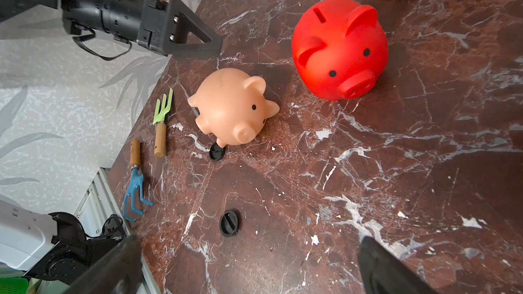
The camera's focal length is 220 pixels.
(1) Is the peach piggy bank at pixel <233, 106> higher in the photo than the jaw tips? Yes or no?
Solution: Yes.
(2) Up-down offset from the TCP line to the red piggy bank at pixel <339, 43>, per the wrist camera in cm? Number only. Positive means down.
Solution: -5.5
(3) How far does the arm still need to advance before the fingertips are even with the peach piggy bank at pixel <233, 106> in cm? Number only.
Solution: 20.4
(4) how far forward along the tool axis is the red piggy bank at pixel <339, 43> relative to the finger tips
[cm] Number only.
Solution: 17.0
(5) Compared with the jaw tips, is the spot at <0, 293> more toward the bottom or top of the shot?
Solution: Bottom.
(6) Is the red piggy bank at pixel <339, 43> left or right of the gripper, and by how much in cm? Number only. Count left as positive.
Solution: -9.2
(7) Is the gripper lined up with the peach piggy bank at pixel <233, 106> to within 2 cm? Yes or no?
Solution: No.
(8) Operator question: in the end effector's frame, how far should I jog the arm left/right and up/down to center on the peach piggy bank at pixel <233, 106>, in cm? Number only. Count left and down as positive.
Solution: 2.0, 2.6
